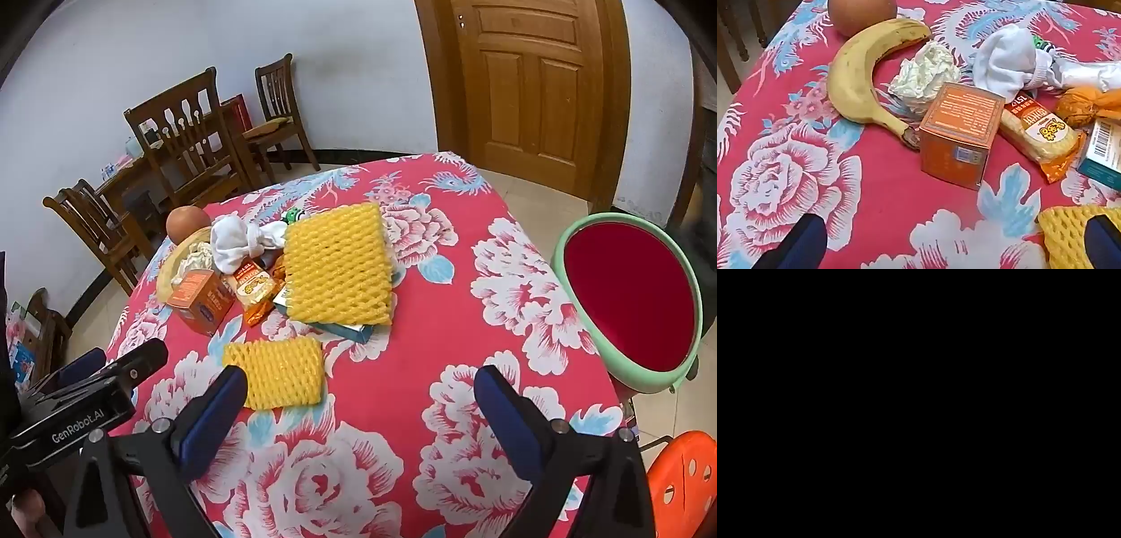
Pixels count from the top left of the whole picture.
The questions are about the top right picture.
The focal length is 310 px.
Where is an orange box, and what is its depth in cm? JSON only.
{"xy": [958, 135], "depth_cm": 18.0}
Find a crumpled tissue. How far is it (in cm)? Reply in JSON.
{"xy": [923, 73], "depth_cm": 22.7}
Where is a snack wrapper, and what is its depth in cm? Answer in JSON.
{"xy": [1044, 135], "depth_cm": 21.4}
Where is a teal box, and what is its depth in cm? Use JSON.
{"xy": [1111, 167], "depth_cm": 20.2}
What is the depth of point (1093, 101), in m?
0.24
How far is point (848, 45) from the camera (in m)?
0.25
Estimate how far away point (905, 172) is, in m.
0.21
